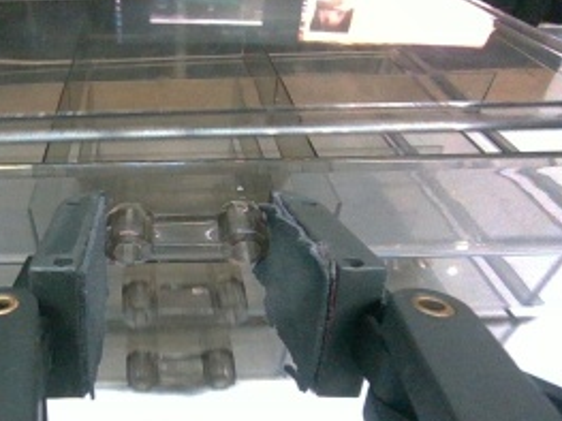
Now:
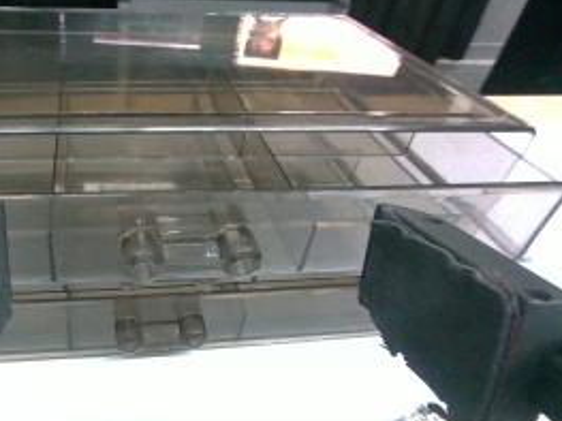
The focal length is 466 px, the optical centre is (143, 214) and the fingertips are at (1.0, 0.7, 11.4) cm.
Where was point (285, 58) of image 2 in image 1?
[356, 31]
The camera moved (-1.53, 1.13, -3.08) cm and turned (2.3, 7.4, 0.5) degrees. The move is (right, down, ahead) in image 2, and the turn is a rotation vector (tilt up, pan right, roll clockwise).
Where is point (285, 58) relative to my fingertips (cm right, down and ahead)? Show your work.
Same point in image 1: (356, 31)
Lens distortion: small
Corrected for the turn = (356, 31) rotated by (-2.3, -7.4, -0.5) degrees = (283, 59)
Shift in x = 283 - 285 = -2 px, too small to triangulate
Depth by eye ≈ 23.8 cm
Right of the camera = (x - centre x) × depth / focal length = (285 - 143) × 23.8 / 466 = 7.3 cm
Down from the camera = (y - centre y) × depth / focal length = (58 - 214) × 23.8 / 466 = -8.0 cm
Offset = (right, down, depth) - fingertips = (7.3, -8.0, 23.8) - (1.0, 0.7, 11.4) = (6.3, -8.7, 12.4) cm
Between the fingers? no
